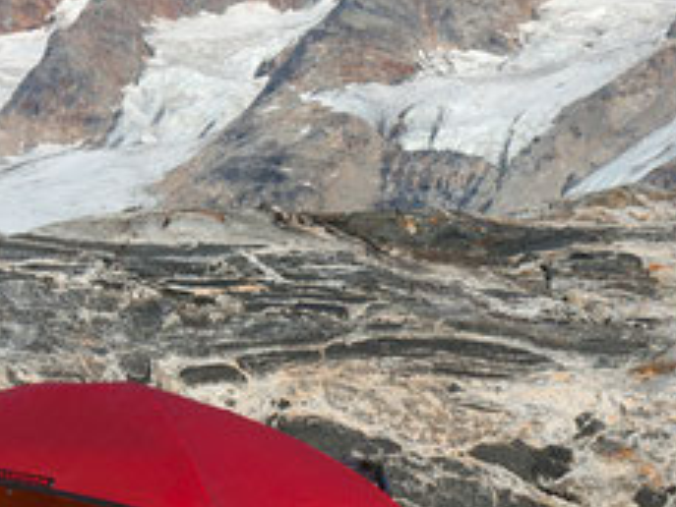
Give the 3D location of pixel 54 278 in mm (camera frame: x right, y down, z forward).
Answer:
(-2809, 249, 12790)

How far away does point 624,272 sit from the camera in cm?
1314

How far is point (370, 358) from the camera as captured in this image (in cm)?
1140

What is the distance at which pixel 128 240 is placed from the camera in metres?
14.5

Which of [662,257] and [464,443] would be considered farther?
[662,257]

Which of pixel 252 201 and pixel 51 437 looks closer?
pixel 51 437

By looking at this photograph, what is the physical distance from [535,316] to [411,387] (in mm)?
1813

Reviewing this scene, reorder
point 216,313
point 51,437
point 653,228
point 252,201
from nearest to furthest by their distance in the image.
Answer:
point 51,437
point 216,313
point 653,228
point 252,201

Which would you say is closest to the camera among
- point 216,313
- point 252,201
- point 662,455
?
point 662,455

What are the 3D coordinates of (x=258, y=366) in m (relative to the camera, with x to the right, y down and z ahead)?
(-0.70, 1.00, 11.42)

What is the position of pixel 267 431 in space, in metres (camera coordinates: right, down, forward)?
(-0.43, 1.08, 7.84)

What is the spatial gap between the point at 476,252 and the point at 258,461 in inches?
291

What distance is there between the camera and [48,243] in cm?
1397

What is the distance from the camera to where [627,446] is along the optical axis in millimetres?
10533

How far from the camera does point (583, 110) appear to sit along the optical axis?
7910cm

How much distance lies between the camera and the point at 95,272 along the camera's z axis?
42.7ft

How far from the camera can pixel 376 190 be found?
7682 centimetres

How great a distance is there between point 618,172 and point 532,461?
59.3 m

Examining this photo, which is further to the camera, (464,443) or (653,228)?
(653,228)

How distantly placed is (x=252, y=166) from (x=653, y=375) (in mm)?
68313

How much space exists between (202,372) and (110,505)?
4.76 m

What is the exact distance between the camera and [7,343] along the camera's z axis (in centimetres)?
1190

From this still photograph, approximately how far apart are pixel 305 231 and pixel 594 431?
16.6ft
